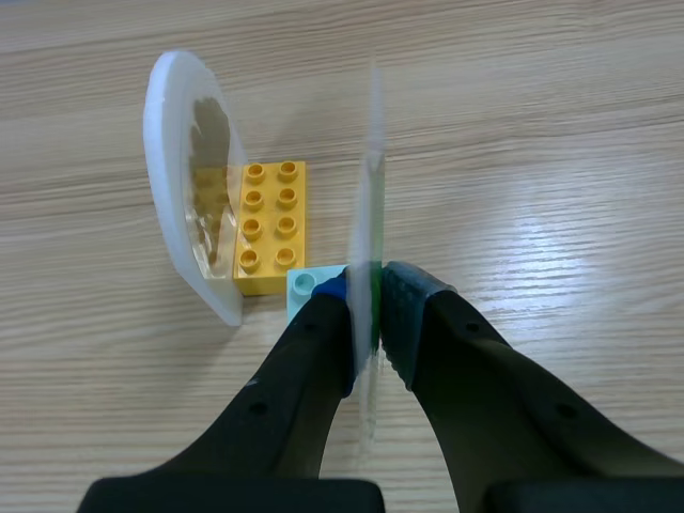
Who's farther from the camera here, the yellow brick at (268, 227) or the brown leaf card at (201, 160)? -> yellow brick
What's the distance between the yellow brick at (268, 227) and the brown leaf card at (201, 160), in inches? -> 2
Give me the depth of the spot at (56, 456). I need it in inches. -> 7
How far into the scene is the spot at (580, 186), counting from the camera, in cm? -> 21
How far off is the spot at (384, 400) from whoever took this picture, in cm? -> 17
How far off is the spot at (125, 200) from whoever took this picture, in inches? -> 10
